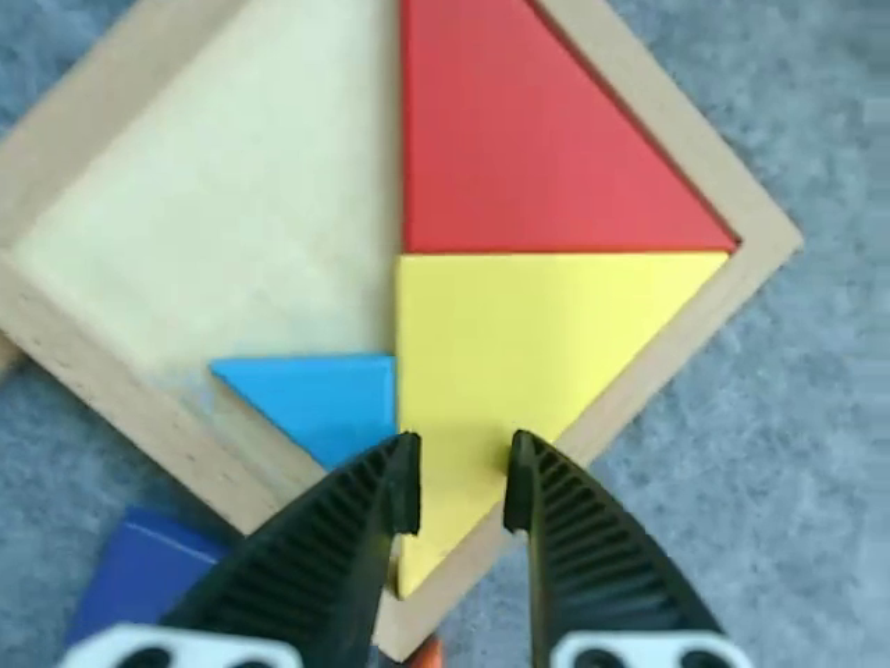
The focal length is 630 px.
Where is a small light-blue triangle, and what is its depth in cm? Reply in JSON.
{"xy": [313, 397], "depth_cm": 12.3}
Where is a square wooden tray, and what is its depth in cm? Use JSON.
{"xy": [182, 224], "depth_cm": 12.1}
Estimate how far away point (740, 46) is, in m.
0.136
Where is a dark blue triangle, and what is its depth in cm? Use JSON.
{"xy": [132, 571], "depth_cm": 12.4}
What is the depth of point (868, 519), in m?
0.147
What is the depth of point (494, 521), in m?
0.130
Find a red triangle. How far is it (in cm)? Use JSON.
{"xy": [536, 155], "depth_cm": 12.4}
